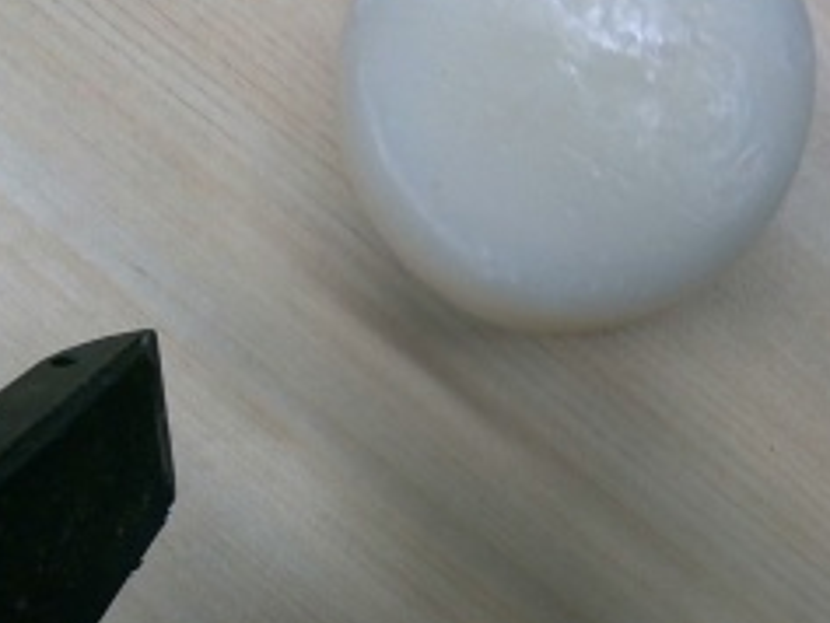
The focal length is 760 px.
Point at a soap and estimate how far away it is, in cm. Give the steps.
Pixel: (576, 103)
Edges: (344, 112), (810, 112)
Span in pixels = 810 - 344 = 466 px
True span ≈ 6.3 cm
Distance = focal length × true span / span in pixels = 760 × 6.3 / 466 = 10.3 cm
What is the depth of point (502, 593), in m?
0.138
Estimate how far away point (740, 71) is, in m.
0.098
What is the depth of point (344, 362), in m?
0.135
